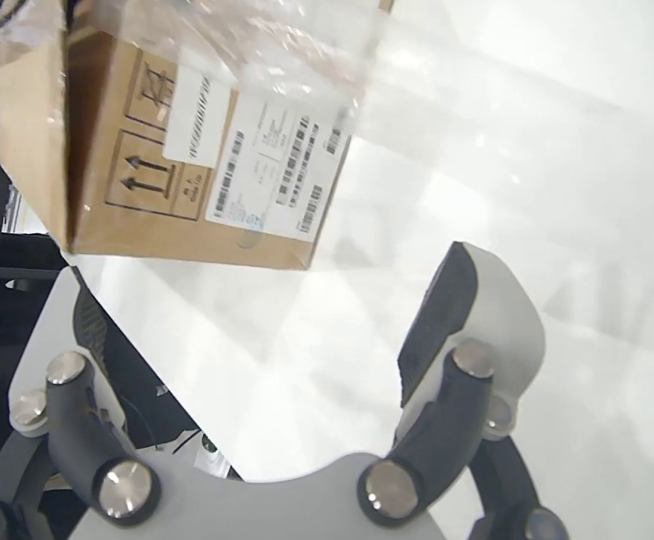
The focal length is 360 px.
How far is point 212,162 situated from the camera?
0.180m

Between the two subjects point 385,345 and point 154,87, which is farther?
point 385,345

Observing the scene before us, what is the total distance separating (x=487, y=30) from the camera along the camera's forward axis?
206 millimetres

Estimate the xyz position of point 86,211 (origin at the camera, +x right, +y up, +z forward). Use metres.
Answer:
(-0.104, 0.023, 0.139)

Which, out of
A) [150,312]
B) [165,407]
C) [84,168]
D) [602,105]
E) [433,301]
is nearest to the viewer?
[433,301]

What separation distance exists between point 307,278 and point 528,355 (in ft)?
0.665

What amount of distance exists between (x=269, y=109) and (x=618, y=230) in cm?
18.0

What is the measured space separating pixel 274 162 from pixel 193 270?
208mm

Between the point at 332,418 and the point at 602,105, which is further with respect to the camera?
the point at 332,418

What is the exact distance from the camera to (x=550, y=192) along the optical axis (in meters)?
0.188

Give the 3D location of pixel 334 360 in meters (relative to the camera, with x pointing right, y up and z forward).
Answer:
(0.002, -0.066, 0.262)

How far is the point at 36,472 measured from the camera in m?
0.069

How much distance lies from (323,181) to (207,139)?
99 millimetres

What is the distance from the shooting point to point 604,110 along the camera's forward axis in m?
0.175

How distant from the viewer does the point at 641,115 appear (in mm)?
167

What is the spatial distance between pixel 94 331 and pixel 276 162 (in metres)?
0.149

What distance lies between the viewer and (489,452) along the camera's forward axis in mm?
85

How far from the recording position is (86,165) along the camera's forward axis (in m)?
0.134

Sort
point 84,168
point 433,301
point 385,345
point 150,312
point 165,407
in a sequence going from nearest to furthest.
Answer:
point 433,301
point 84,168
point 385,345
point 150,312
point 165,407

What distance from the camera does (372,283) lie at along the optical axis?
246mm

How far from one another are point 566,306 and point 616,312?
0.063ft

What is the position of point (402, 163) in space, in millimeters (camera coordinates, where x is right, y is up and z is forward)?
(48, 66, 236)

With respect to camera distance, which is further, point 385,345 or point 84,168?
point 385,345
